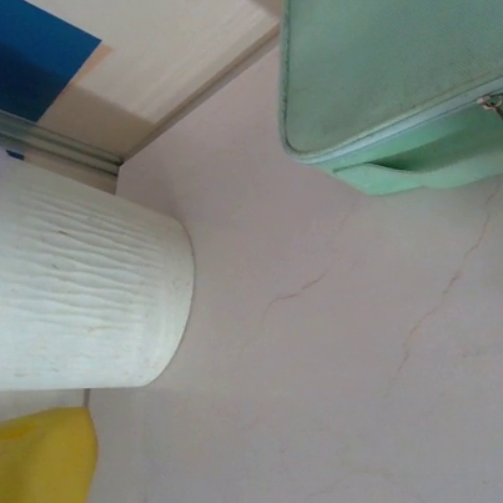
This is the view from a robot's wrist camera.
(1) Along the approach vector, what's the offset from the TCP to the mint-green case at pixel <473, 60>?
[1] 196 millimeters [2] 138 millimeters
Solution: [1] 196 millimeters
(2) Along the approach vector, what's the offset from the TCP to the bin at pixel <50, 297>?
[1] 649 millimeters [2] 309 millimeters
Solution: [2] 309 millimeters
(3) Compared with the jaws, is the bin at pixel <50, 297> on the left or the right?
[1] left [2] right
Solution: [1] left
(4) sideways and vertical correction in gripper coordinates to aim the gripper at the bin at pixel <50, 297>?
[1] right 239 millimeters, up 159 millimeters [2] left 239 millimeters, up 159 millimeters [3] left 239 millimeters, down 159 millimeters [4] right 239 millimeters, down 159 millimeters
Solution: [3] left 239 millimeters, down 159 millimeters
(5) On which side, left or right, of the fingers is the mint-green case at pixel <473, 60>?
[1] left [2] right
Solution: [2] right
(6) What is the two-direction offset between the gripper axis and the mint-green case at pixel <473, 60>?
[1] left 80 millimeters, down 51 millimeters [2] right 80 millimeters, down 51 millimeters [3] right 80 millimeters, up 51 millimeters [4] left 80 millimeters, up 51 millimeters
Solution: [3] right 80 millimeters, up 51 millimeters
